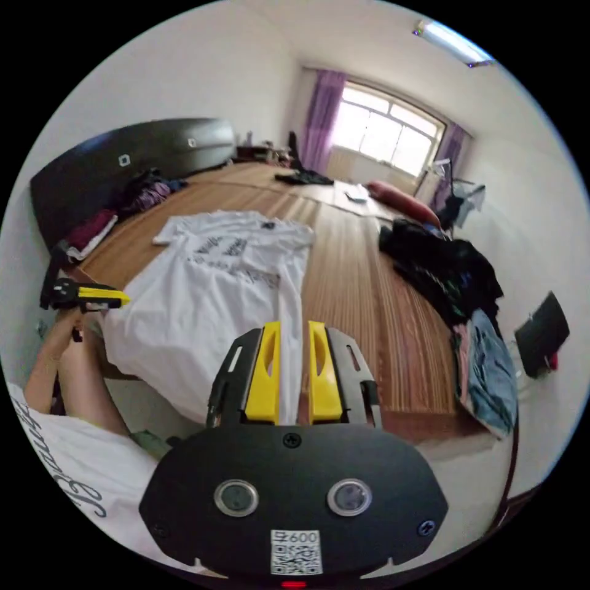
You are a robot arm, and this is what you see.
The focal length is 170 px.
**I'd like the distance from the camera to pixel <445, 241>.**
The depth is 49.1cm.

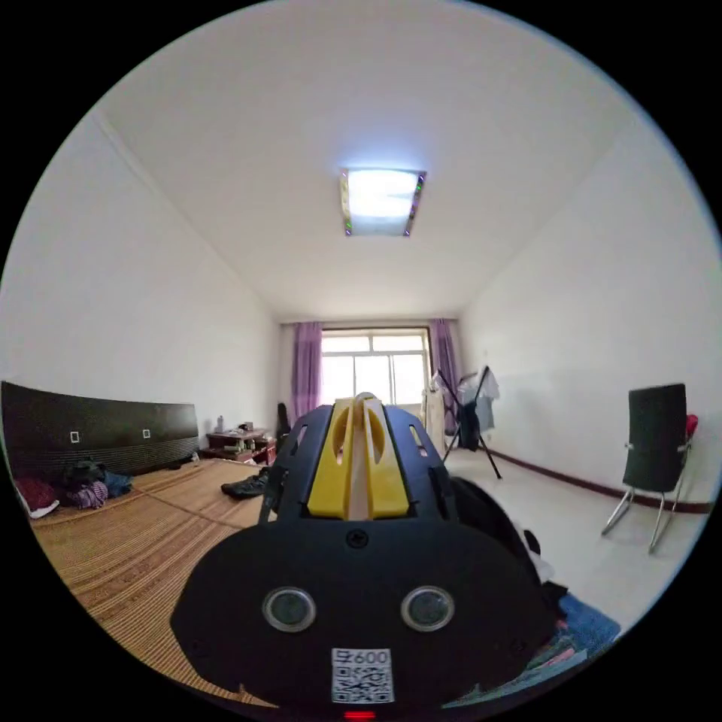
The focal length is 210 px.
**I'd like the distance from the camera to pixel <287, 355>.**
The depth is 398.5cm.

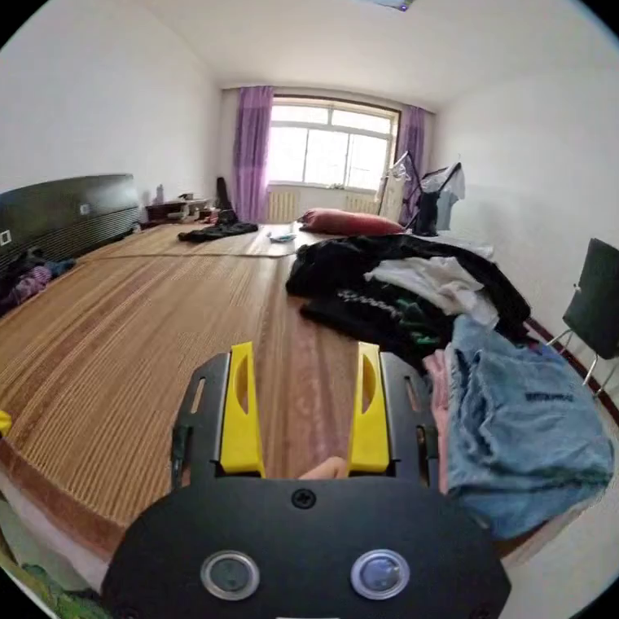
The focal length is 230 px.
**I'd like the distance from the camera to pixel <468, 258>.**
The depth is 44.1cm.

